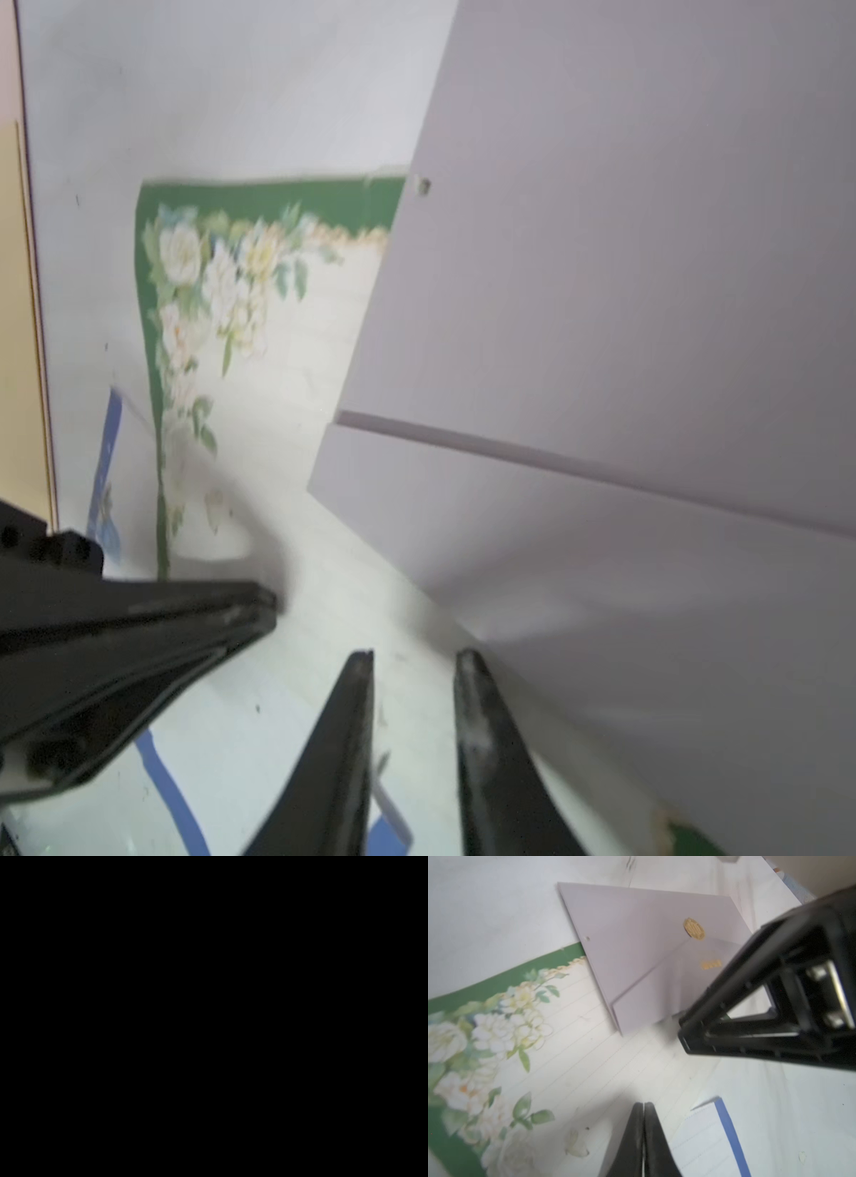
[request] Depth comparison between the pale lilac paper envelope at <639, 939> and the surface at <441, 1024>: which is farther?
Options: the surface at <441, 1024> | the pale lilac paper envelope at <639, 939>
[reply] the pale lilac paper envelope at <639, 939>
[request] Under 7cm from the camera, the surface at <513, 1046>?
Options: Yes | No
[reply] No
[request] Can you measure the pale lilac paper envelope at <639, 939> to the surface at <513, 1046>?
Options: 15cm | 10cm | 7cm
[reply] 10cm
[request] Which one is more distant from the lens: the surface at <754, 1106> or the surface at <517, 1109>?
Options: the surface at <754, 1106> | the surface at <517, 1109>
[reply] the surface at <754, 1106>
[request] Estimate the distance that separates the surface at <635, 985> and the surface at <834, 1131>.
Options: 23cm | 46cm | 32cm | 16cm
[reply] 23cm
